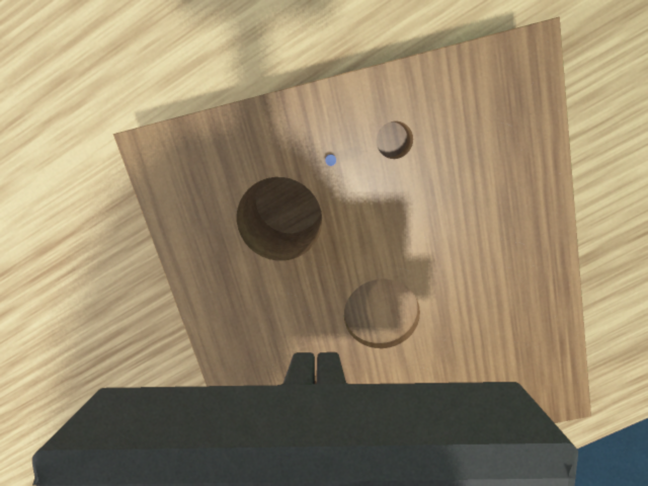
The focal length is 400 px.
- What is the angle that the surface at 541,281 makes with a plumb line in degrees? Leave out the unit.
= 90
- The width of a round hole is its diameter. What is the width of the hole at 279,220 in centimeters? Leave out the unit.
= 4
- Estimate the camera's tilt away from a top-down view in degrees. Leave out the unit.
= 16
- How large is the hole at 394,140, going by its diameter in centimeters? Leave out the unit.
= 2
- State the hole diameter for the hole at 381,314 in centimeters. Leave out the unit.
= 4
